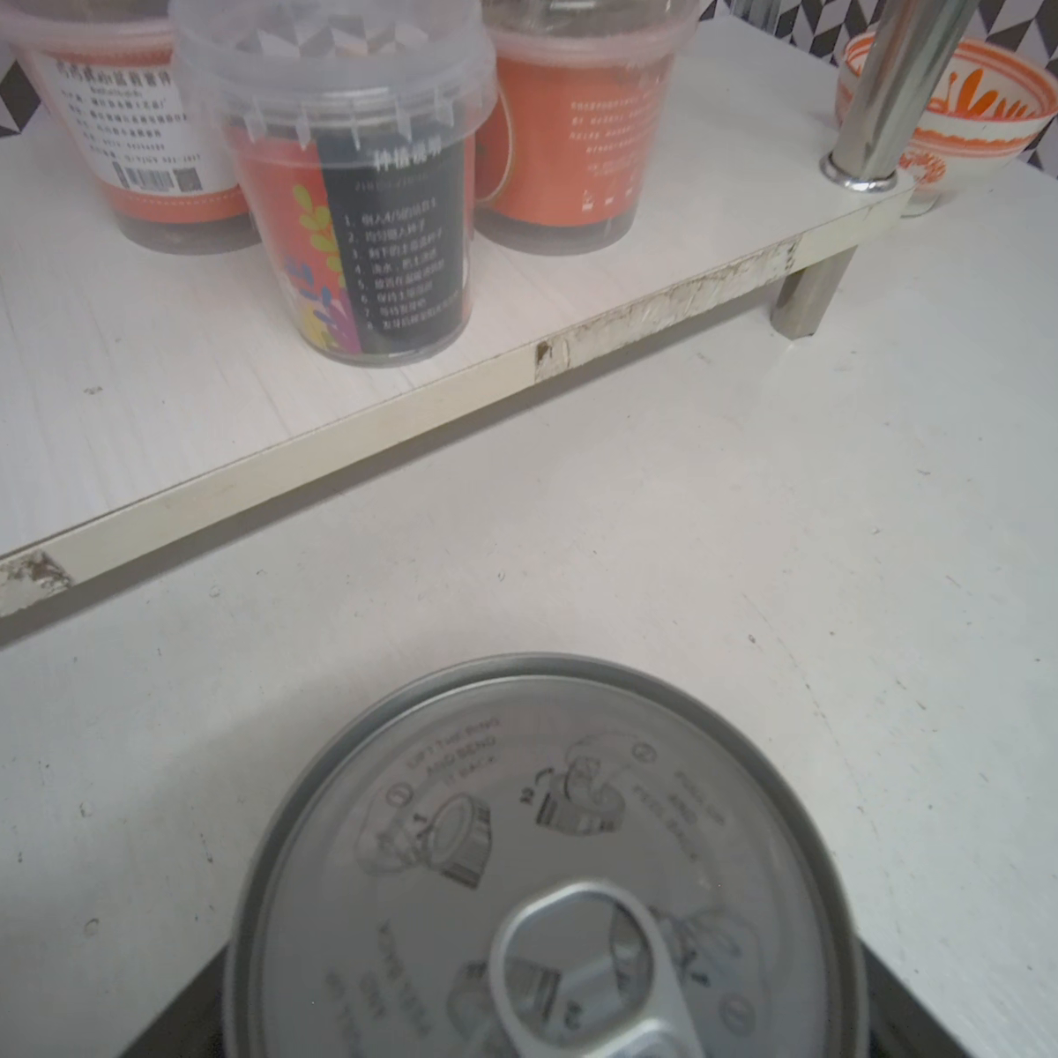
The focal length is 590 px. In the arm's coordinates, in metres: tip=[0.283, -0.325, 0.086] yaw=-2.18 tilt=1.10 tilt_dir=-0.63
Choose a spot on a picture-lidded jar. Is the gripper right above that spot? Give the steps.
Picture-lidded jar: pixel (347, 93)
Going straight down, the gripper lands at: (498, 943)
Gap right in the image ≈ -0.035 m
Gap up in the image ≈ 0.125 m
Image right, in the arm's axes = (cos(yaw), sin(yaw)) = (cos(-2.18), sin(-2.18)) = (-0.572, -0.820)
Image up, in the arm's axes = (-sin(yaw), cos(yaw)) = (0.820, -0.572)
Move = gap right * image right + gap up * image up = -0.035 * (-0.572, -0.820) + 0.125 * (0.820, -0.572) = (0.123, -0.043) m
New position = tip + move = (0.283, -0.325) + (0.123, -0.043) = (0.406, -0.368) m
Distance to move = sqrt(0.123^2 + (-0.043)^2) = 0.130 m
Lined up (within 0.02 m)? 0.130 >= 0.02, so no
